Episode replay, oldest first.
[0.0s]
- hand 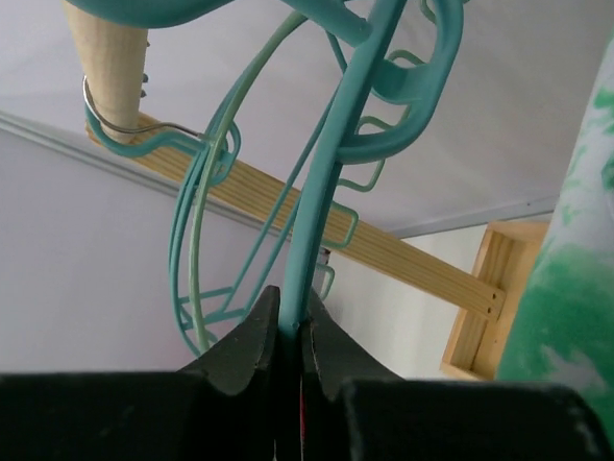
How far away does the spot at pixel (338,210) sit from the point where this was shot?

The camera sees the spot at pixel (338,210) at a depth of 0.479 m.

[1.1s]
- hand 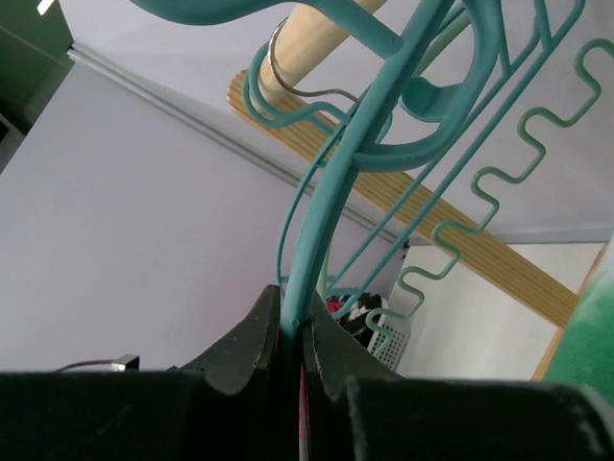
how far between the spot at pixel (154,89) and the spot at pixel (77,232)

The Euclidean distance from the spot at pixel (154,89) to the spot at pixel (77,232) measures 0.362 m.

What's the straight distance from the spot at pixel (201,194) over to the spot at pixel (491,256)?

The distance of the spot at pixel (201,194) from the spot at pixel (491,256) is about 0.696 m.

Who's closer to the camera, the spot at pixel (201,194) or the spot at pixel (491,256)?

Checking the spot at pixel (201,194) against the spot at pixel (491,256), the one with less depth is the spot at pixel (491,256).

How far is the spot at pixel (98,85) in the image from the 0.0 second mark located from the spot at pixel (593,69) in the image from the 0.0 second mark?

distance from the spot at pixel (98,85) in the image from the 0.0 second mark to the spot at pixel (593,69) in the image from the 0.0 second mark is roughly 0.420 m

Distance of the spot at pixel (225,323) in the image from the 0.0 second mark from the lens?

Relative to the camera, the spot at pixel (225,323) in the image from the 0.0 second mark sits at a depth of 1.043 m.

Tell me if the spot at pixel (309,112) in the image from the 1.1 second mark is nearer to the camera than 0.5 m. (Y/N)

Y

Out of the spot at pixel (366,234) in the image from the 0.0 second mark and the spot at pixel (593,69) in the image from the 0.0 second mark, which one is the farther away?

Of the spot at pixel (366,234) in the image from the 0.0 second mark and the spot at pixel (593,69) in the image from the 0.0 second mark, the more remote from the camera is the spot at pixel (366,234) in the image from the 0.0 second mark.

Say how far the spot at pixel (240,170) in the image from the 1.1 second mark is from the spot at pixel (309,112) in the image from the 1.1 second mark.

The distance separating the spot at pixel (240,170) in the image from the 1.1 second mark and the spot at pixel (309,112) in the image from the 1.1 second mark is roughly 0.722 m.

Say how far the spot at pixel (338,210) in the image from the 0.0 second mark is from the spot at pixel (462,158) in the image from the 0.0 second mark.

distance from the spot at pixel (338,210) in the image from the 0.0 second mark to the spot at pixel (462,158) in the image from the 0.0 second mark is roughly 0.224 m

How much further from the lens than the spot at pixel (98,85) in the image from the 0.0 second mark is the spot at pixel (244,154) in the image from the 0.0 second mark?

Relative to the spot at pixel (98,85) in the image from the 0.0 second mark, the spot at pixel (244,154) in the image from the 0.0 second mark is further back by 0.553 m.

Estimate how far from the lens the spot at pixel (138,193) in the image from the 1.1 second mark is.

Looking through the camera, the spot at pixel (138,193) in the image from the 1.1 second mark is about 0.933 m away.

